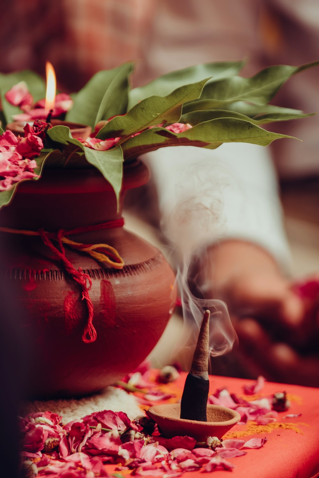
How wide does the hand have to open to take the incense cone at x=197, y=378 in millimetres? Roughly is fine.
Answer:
15 mm
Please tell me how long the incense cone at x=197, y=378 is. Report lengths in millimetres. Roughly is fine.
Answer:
76 mm
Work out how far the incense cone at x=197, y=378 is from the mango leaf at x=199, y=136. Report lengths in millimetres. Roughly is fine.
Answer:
167 mm
